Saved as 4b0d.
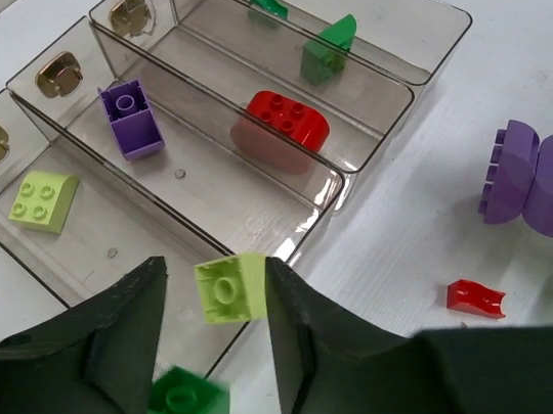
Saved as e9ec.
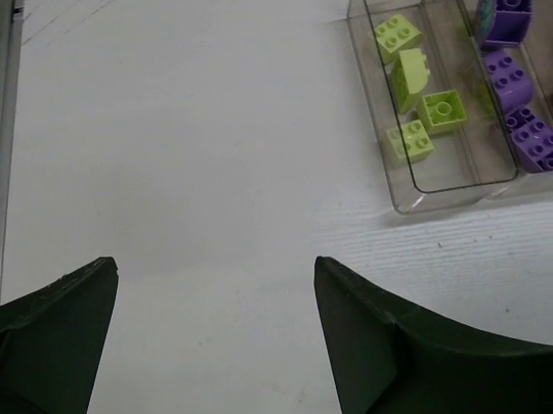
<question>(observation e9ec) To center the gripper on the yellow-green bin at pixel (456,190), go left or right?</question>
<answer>right</answer>
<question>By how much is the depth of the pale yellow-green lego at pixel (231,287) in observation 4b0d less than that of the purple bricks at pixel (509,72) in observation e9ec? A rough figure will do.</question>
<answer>17 centimetres</answer>
